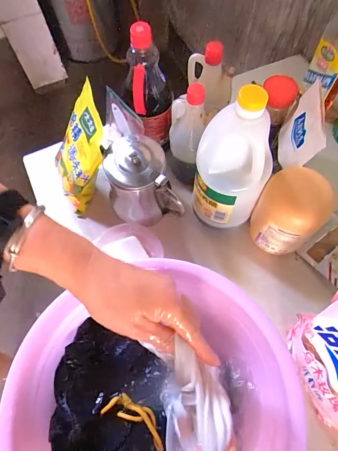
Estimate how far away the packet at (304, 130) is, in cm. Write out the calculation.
Endpoints: (318, 80), (282, 168)
True span ~ 16.3 cm
Span in the image = sqrt((318 - 282)**2 + (168 - 80)**2) = 95 px
Focal length ~ 310 px
Depth = focal length * true span / span in the image = 310 * 16.3 / 95 = 53.2 cm
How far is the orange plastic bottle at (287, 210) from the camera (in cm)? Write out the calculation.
Endpoints: (291, 166), (291, 252)
True span ~ 14.1 cm
Span in the image = 252 - 166 = 86 px
Depth = focal length * true span / span in the image = 310 * 14.1 / 86 = 50.8 cm
